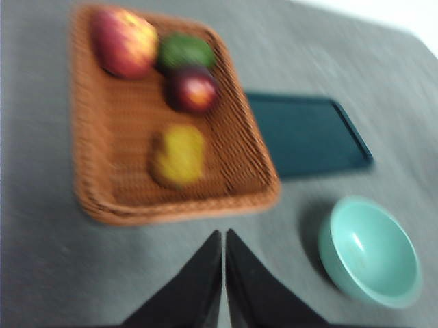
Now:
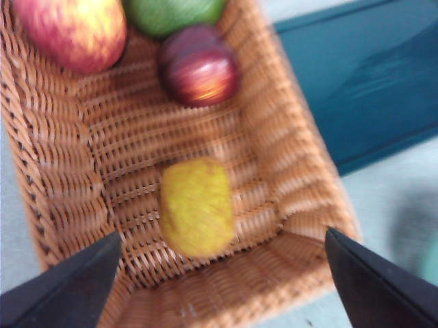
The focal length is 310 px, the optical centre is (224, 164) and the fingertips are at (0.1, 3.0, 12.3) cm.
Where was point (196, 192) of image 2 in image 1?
[186, 137]
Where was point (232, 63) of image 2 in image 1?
[215, 86]
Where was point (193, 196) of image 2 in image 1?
[184, 138]
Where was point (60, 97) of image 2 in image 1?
[101, 83]
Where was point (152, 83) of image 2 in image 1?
[157, 97]
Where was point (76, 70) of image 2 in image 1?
[115, 71]
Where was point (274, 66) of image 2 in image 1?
[239, 96]
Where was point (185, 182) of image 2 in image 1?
[179, 130]
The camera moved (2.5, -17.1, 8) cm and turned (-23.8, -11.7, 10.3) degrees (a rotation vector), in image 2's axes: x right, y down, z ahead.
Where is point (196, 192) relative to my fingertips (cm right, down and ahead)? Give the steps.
Match in image 1: (186, 137)
Lens distortion: small
With the camera's turn undone = (186, 137) rotated by (23.8, 11.7, -10.3) degrees = (232, -3)
Shift in y = -3 - 192 = -195 px
Pixels from centre = -3 - 164 = -167 px
Depth = (focal length * move down - pixels from centre * move ahead) / shift = (310 * (-17.1) - (-167) * 8) / (-195) = (-5301 - (-1336)) / (-195) = -3965 / (-195) = 20.3 cm
Right of the camera = (x - centre x) * depth / focal length = (196 - 224) * 20.3 / 310 = -1.8 cm
Down from the camera = (y - centre y) * depth / focal length = (192 - 164) * 20.3 / 310 = 1.8 cm
From the fingertips = (right, down, depth) - fingertips = (-1.8, 1.8, 20.3) - (0.1, 3.0, 12.3) = (-1.9, -1.2, 8.0) cm
If I closed now, would that point be between the fingertips? no
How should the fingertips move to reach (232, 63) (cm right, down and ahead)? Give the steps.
Match in image 1: (215, 86)
Lens distortion: small
With the camera's turn undone = (215, 86) rotated by (23.8, 11.7, -10.3) degrees = (254, -82)
Shift in y = -82 - 63 = -145 px
Pixels from centre = -82 - 164 = -246 px
Depth = (focal length * move down - pixels from centre * move ahead) / shift = (310 * (-17.1) - (-246) * 8) / (-145) = (-5301 - (-1968)) / (-145) = -3333 / (-145) = 23.0 cm
Right of the camera = (x - centre x) * depth / focal length = (232 - 224) * 23.0 / 310 = 0.6 cm
Down from the camera = (y - centre y) * depth / focal length = (63 - 164) * 23.0 / 310 = -7.5 cm
From the fingertips = (right, down, depth) - fingertips = (0.6, -7.5, 23.0) - (0.1, 3.0, 12.3) = (0.5, -10.5, 10.7) cm
If I closed now, would that point be between the fingertips? no
